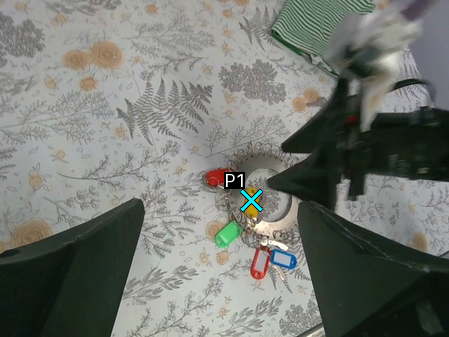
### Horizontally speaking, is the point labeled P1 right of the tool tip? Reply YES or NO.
YES

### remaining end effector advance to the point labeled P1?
around 0.147 m

